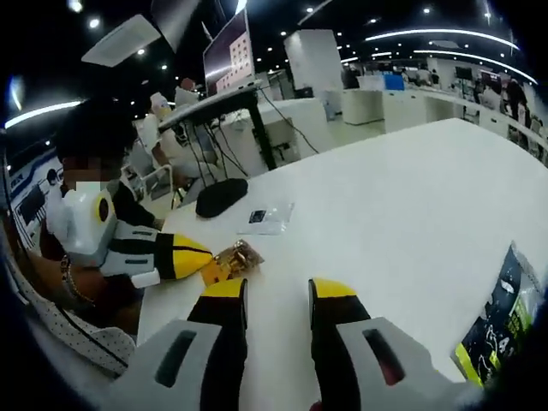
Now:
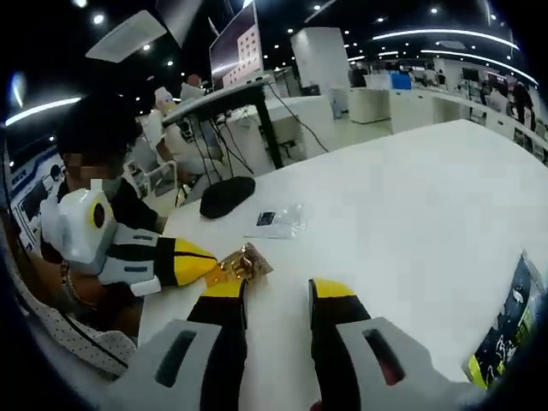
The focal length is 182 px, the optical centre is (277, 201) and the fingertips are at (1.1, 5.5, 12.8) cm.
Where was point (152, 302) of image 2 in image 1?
[151, 297]
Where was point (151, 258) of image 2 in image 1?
[152, 251]
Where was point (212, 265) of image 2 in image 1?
[208, 260]
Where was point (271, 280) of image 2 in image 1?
[267, 275]
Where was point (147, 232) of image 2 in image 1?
[147, 228]
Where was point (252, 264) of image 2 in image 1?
[245, 257]
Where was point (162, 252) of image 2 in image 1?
[161, 246]
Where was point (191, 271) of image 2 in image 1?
[188, 264]
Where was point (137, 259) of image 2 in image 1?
[138, 252]
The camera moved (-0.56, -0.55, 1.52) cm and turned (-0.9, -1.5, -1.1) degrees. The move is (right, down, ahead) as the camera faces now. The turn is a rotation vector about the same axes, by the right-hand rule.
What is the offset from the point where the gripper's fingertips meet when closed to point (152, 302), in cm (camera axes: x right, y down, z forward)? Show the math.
Match in image 1: (151, 297)
Lens distortion: too large to triangulate
Depth by eye: about 15.3 cm
Right of the camera: about -14.8 cm
Down from the camera: about 12.1 cm
From the fingertips = (right, down, depth) - fingertips = (-14.8, 12.1, 15.3) - (1.1, 5.5, 12.8) = (-15.9, 6.6, 2.5) cm
Between the fingers? no
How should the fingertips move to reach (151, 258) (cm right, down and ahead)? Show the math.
Match in image 1: (152, 251)
Lens distortion: too large to triangulate
Depth by eye: about 14.6 cm
Right of the camera: about -12.7 cm
Down from the camera: about 5.8 cm
From the fingertips = (right, down, depth) - fingertips = (-12.7, 5.8, 14.6) - (1.1, 5.5, 12.8) = (-13.8, 0.3, 1.8) cm
Between the fingers? no
